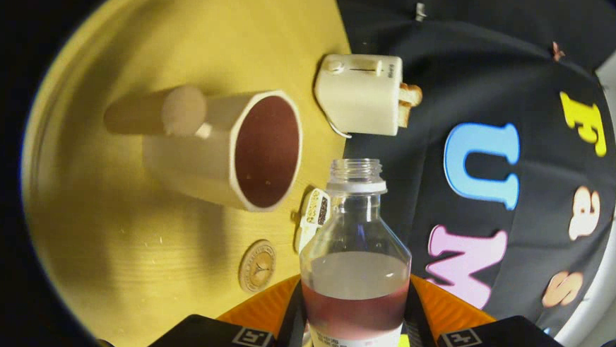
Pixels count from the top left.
How far off is the surface at 211,56 from whoever took this picture?
About 19.8 centimeters
How far off is the surface at 320,148 from whoever took this picture?
About 50.7 centimeters
How far off is the surface at 295,270 from whoever took this picture?
About 37.8 centimeters
How far off is the surface at 417,220 from whoever took this picture?
About 65.3 centimeters
How far off is the surface at 209,321 from whoever took this picture?
About 7.6 centimeters
How far off is the surface at 469,21 from whoever took this picture?
About 61.0 centimeters
the camera and the surface at 427,88 less than 170 centimeters apart?
Yes
How much is the distance from the surface at 417,220 to the surface at 320,148?
About 41.8 centimeters
